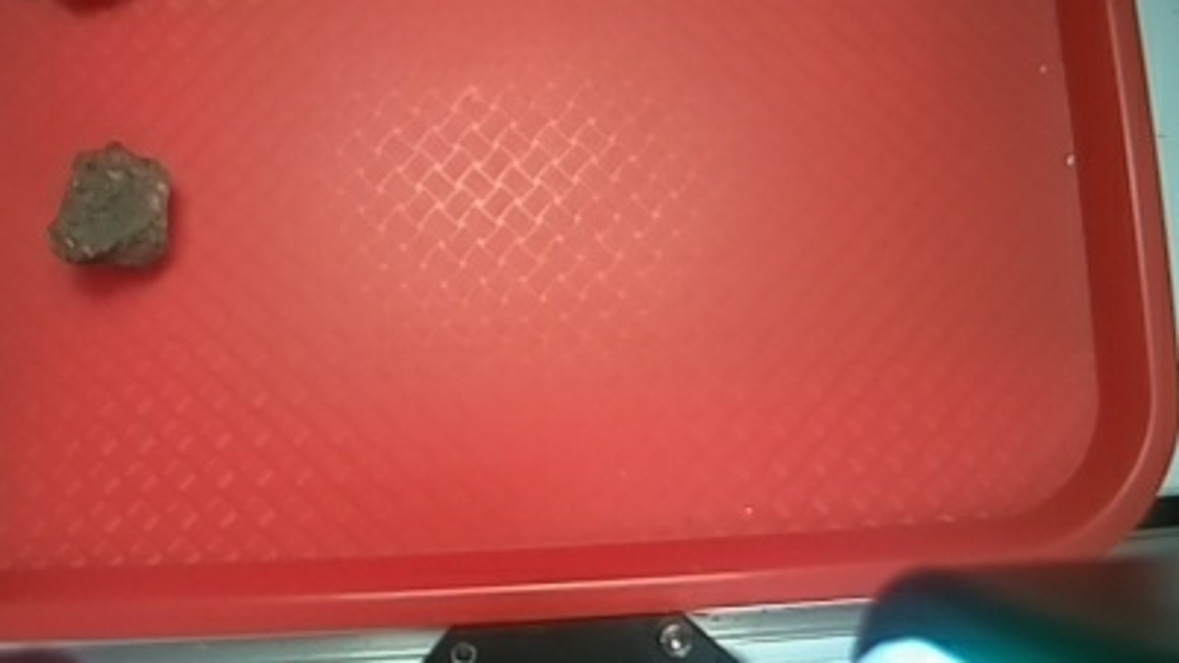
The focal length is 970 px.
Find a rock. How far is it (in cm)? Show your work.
Location: (118, 206)
Edges: (106, 264), (115, 144)
Span in pixels = √((115 - 106)² + (264 - 144)²) = 120 px
True span ≈ 3.5 cm
Distance = focal length · true span / span in pixels = 970 · 3.5 / 120 = 28.3 cm
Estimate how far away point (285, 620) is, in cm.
27.3
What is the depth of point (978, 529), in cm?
29.0
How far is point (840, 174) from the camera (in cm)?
29.9
